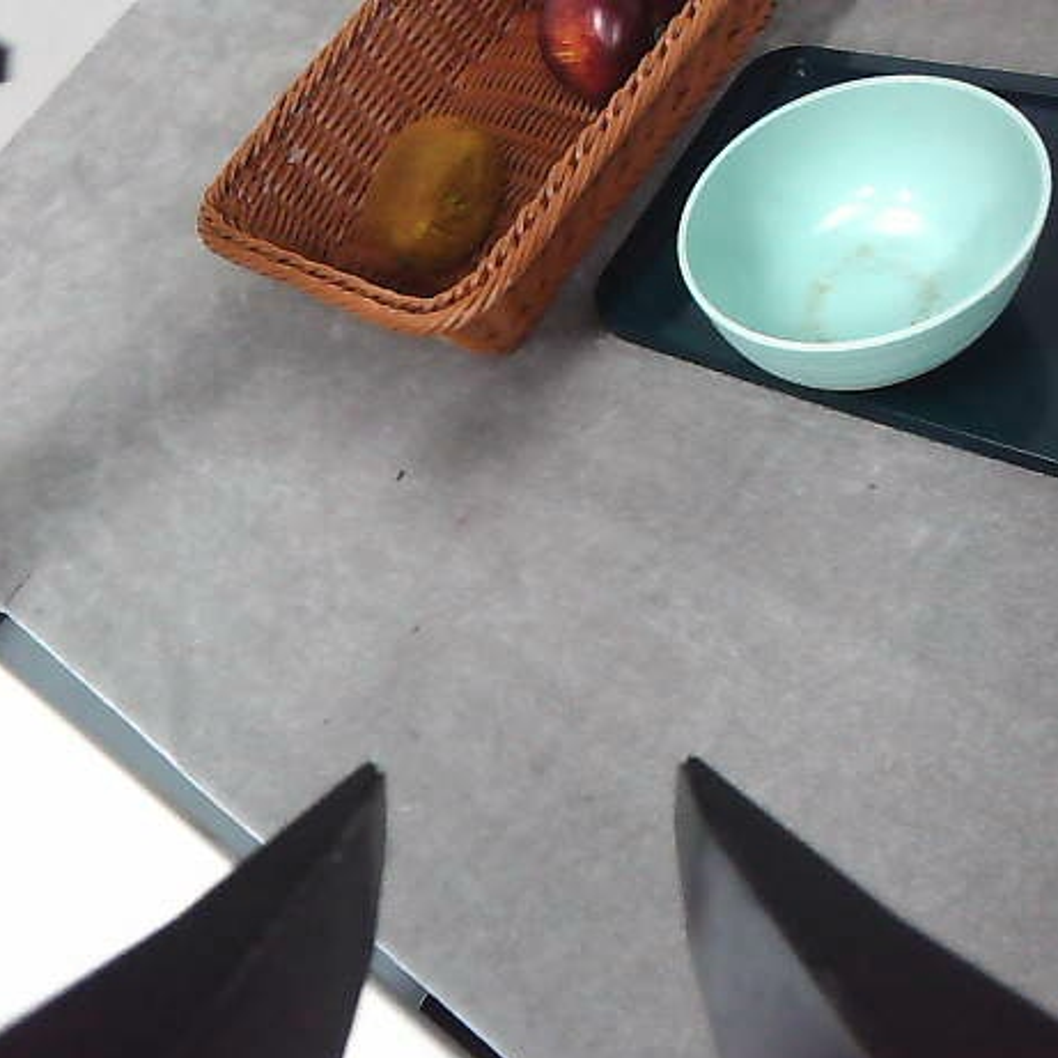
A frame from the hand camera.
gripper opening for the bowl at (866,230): 118 millimetres
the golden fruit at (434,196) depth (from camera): 448 millimetres
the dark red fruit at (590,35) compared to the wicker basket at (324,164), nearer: The dark red fruit
